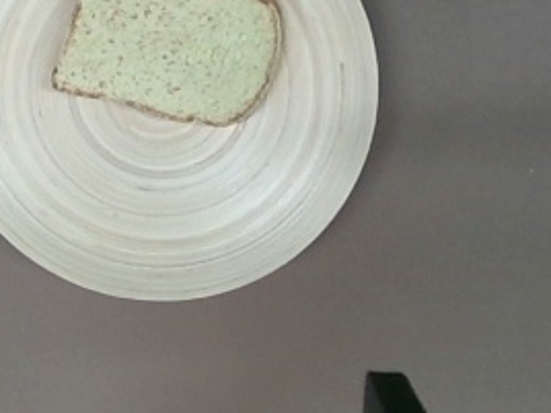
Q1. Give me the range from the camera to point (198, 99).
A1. 0.544 metres

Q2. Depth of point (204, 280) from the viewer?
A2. 0.584 metres

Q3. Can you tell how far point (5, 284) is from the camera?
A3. 0.614 metres

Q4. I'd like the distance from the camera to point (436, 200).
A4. 0.618 metres

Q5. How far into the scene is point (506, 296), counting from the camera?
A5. 0.646 metres

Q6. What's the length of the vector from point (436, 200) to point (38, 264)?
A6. 0.308 metres

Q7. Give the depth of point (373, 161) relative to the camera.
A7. 0.605 metres

